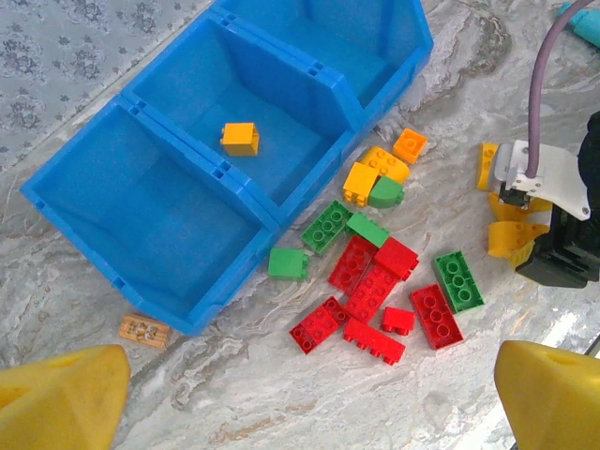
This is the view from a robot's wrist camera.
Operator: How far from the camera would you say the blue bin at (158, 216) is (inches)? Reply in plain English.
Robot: The estimated depth of the blue bin at (158, 216) from the camera is 19.2 inches.
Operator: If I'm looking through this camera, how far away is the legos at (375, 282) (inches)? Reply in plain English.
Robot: The legos at (375, 282) has a depth from the camera of 16.3 inches.
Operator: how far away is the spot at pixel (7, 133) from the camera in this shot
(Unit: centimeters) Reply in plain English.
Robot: The distance from the camera to the spot at pixel (7, 133) is 53.2 centimeters.
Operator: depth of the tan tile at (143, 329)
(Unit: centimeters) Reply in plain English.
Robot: Seen from the camera, the tan tile at (143, 329) lies at a depth of 43.0 centimeters.
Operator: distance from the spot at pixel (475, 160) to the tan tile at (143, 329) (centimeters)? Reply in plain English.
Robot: The distance separating the spot at pixel (475, 160) and the tan tile at (143, 329) is roughly 45.7 centimeters.
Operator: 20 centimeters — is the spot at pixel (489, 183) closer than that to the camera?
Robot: No
